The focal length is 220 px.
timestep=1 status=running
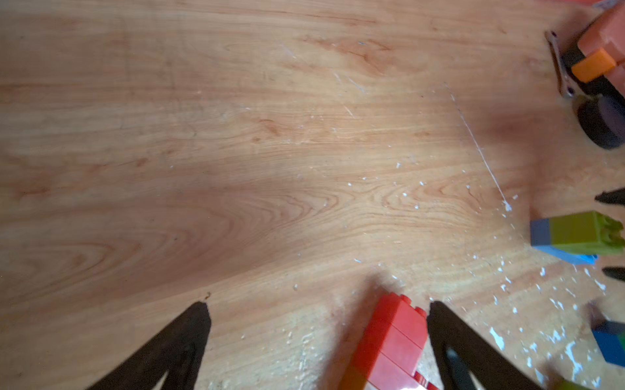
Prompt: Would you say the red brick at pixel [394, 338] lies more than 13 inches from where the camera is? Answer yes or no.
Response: No

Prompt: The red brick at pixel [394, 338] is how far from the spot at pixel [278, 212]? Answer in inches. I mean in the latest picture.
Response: 5.2

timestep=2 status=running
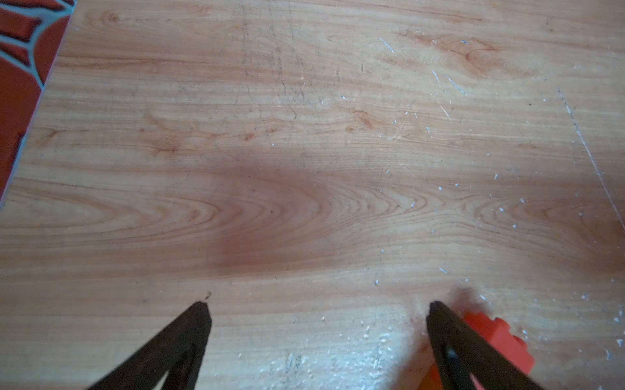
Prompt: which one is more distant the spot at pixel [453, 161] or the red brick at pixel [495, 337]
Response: spot at pixel [453, 161]

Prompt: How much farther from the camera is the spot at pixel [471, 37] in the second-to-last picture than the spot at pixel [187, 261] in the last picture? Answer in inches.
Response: 6.5

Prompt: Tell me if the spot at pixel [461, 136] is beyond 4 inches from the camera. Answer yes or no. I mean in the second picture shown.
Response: Yes

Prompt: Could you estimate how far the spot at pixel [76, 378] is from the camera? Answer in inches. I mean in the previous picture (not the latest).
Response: 5.9

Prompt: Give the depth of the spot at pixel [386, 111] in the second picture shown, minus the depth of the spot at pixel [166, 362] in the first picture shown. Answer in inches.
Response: 5.9

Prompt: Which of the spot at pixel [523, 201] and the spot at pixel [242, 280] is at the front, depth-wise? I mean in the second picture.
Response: spot at pixel [242, 280]

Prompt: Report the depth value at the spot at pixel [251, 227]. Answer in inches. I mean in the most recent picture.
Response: 7.3

